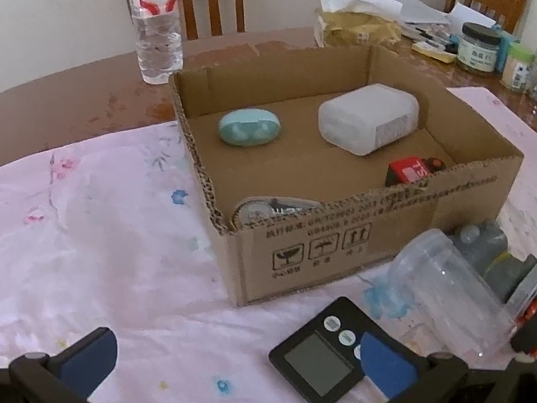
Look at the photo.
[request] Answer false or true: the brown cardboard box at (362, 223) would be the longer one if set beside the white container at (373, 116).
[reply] true
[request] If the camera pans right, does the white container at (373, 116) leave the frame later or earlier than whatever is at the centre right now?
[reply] later
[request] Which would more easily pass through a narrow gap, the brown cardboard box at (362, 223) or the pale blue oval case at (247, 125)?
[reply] the pale blue oval case
